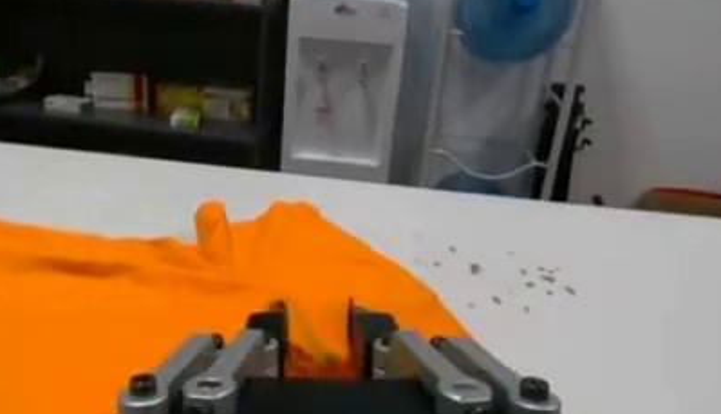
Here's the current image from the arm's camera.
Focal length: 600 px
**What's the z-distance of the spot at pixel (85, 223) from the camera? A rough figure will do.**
Roughly 47 cm.

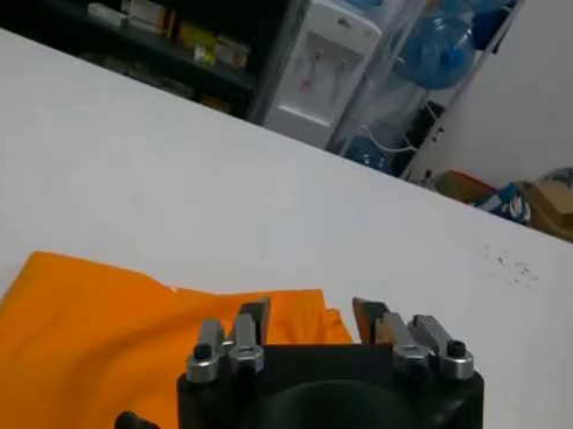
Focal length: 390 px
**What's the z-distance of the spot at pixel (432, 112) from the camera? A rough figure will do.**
Roughly 181 cm.

